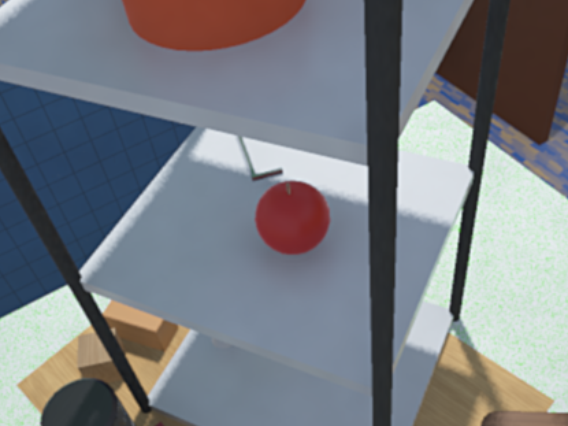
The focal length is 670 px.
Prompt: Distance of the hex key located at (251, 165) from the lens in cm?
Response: 61.9cm

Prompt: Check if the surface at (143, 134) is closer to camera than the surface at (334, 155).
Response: nope

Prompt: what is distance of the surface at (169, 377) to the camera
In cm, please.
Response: 73.4cm

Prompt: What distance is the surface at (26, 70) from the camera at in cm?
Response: 37.1cm

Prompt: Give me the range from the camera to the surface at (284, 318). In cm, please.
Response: 50.5cm

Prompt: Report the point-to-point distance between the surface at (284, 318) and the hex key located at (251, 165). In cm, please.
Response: 17.2cm

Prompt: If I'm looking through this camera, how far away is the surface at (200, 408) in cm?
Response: 70.3cm

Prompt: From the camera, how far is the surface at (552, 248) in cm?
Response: 81.5cm

